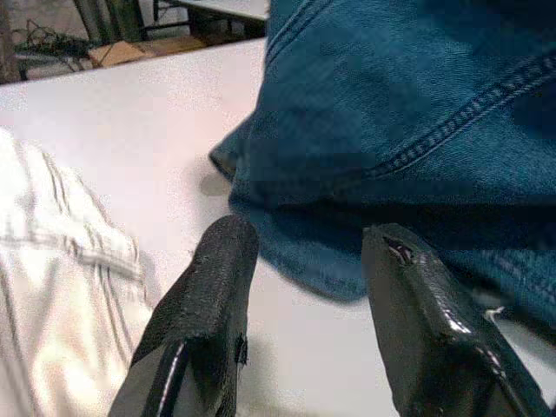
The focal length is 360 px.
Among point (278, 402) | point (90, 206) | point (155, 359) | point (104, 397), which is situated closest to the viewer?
point (155, 359)

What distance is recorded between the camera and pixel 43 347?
0.12 meters

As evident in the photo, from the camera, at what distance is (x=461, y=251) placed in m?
0.19

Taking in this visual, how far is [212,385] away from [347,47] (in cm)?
14.3

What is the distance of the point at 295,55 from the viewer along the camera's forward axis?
165 mm

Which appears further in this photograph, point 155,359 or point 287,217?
point 287,217

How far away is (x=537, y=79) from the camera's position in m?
0.13

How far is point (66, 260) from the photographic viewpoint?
146mm

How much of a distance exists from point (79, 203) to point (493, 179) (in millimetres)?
230

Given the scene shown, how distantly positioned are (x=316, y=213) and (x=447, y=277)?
0.17 metres

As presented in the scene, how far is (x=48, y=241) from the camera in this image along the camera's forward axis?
15.0 cm

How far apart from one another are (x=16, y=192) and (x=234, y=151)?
0.451ft

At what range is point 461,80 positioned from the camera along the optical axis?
0.472ft

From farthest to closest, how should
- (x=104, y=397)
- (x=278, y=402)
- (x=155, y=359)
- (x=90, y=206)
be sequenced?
(x=90, y=206) → (x=278, y=402) → (x=104, y=397) → (x=155, y=359)

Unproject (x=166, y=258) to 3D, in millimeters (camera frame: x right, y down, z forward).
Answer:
(-73, 32, 225)

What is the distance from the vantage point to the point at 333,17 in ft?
0.50

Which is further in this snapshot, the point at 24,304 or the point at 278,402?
the point at 278,402

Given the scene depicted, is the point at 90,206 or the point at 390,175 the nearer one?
the point at 390,175

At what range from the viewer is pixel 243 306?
0.263 feet

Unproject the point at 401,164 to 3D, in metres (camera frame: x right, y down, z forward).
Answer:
(0.054, -0.020, 0.156)

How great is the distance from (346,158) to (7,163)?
0.21m

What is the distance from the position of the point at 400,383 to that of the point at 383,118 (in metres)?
0.11

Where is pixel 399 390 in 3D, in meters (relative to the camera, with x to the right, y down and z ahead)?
(0.025, 0.038, 0.074)
